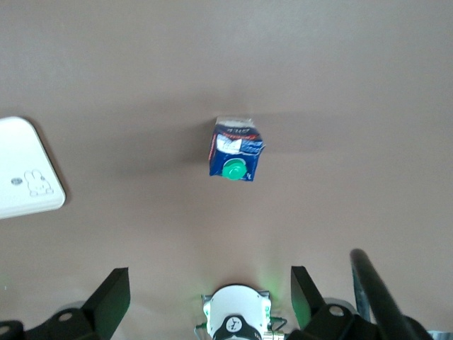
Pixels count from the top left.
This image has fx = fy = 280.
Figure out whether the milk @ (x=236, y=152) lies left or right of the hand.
right
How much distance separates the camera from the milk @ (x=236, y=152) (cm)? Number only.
37.4
